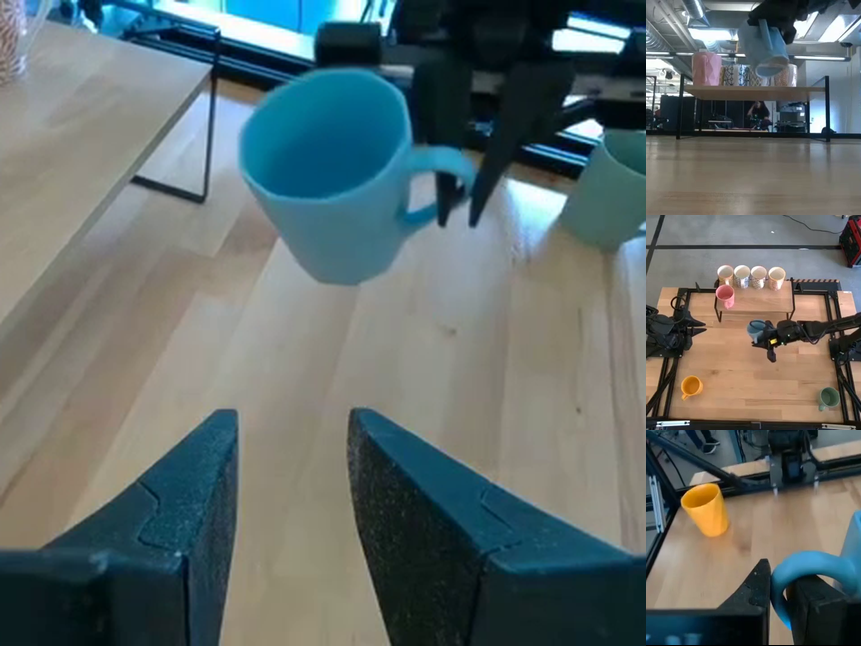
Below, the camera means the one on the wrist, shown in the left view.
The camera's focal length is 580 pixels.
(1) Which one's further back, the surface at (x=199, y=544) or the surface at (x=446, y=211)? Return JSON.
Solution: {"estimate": "surface at (x=446, y=211)"}
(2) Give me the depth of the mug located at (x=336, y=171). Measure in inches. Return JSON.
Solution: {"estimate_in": 13.1}
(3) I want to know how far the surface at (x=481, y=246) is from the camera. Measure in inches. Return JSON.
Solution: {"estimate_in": 25.5}
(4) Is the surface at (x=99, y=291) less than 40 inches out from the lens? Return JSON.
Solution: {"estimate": true}
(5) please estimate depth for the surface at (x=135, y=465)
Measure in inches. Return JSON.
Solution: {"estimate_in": 16.0}
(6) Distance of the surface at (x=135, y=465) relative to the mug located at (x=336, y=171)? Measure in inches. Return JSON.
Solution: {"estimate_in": 9.8}
